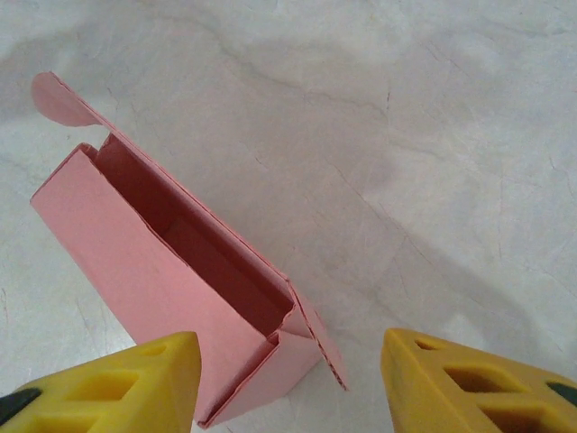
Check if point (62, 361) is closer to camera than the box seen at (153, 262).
No
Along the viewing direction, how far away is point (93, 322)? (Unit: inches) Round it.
About 10 inches
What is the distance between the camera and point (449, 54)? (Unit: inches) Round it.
About 11 inches
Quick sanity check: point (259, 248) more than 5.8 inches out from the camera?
Yes
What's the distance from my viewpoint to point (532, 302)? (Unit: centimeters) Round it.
About 20 centimeters
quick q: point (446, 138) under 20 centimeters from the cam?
No
